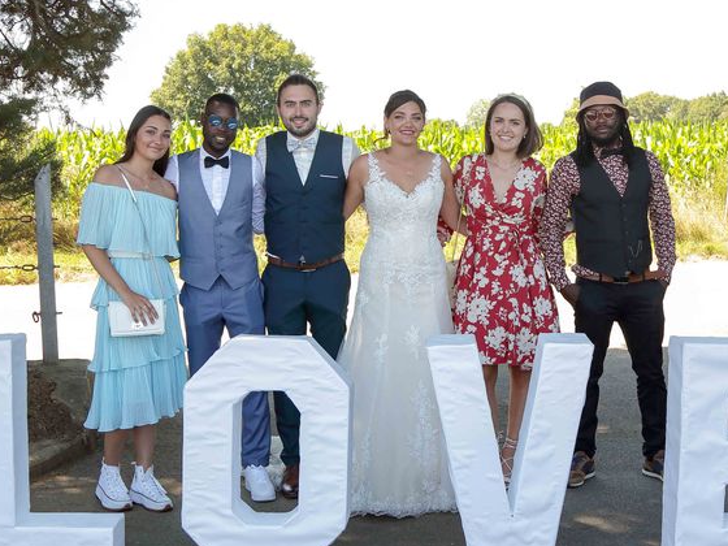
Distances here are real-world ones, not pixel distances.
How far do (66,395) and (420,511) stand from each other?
2801mm

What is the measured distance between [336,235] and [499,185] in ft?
2.89

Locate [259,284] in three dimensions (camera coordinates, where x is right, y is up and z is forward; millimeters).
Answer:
(-546, -58, 4969)

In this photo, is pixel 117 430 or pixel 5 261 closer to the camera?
pixel 117 430

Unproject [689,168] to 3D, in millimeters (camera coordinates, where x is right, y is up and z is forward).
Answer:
(6616, 2126, 19239)

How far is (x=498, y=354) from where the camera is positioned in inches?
192

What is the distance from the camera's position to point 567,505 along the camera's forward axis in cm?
489

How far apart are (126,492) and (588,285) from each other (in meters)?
2.63

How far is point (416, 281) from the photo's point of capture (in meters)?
4.82

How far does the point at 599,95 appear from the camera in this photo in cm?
499

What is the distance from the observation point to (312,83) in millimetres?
4941

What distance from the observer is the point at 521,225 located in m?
4.89

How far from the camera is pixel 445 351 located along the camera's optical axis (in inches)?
156

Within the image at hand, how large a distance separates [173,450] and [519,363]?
91.2 inches

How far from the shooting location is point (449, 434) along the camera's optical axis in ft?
13.1

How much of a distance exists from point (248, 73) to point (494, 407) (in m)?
63.9

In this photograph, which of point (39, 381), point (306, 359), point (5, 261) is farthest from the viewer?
point (5, 261)

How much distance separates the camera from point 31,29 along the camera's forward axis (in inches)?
244

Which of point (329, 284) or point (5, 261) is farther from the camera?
point (5, 261)

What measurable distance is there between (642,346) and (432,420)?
1.25 m

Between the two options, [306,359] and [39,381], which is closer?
[306,359]

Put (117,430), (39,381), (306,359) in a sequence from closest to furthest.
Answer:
(306,359) < (117,430) < (39,381)

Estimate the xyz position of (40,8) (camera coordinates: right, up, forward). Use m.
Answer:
(-2.08, 1.70, 6.17)
